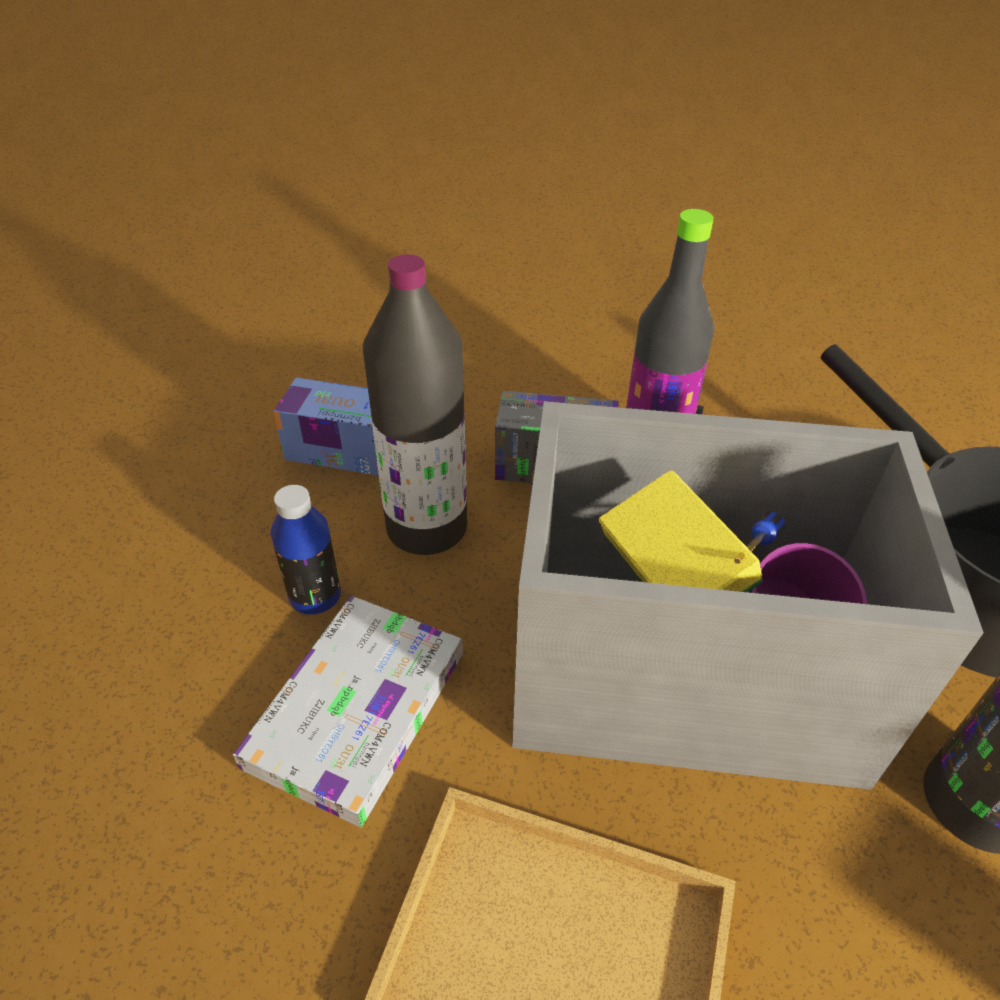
<question>What's the distance to the sponge @ x=678, y=539 from the camera position (inches)? A rough figure will do. Use a full sentence.</question>
<answer>The camera's distance to the sponge @ x=678, y=539 comes out to 25 inches.</answer>
<question>What's the distance to pixel x=554, y=838 from the camera position (inches)? A rough figure will do. Tell me briefly.</question>
<answer>The camera's distance to pixel x=554, y=838 comes out to 25 inches.</answer>
<question>If I drew a straight line from the sponge @ x=678, y=539 to the screwdriver @ x=764, y=532, how long would it be (inches)? A rough figure will do. Answer in a sentence.</question>
<answer>The segment joining the sponge @ x=678, y=539 and the screwdriver @ x=764, y=532 has a length of 3 inches.</answer>
<question>Which one is deeper in the image, the box @ x=327, y=426 or the bottle @ x=304, y=552? Answer in a sentence.</question>
<answer>When the bottle @ x=304, y=552 and the box @ x=327, y=426 are compared by camera distance, the farther is the box.</answer>
<question>which is nearer, pixel x=872, y=177 or the screwdriver @ x=764, y=532
Answer in a sentence.</question>
<answer>Of pixel x=872, y=177 and the screwdriver @ x=764, y=532, the shallower in depth is the screwdriver @ x=764, y=532.</answer>
<question>Which of pixel x=444, y=397 and pixel x=410, y=905 is at the greater distance from the camera? Answer in a sentence.</question>
<answer>Checking pixel x=444, y=397 against pixel x=410, y=905, the farther from the camera turns out to be pixel x=444, y=397.</answer>
<question>Where along the depth axis is pixel x=762, y=586, counting from the camera (inches)? A rough figure will do. Answer in a sentence.</question>
<answer>Seen from the camera, pixel x=762, y=586 lies at a depth of 28 inches.</answer>
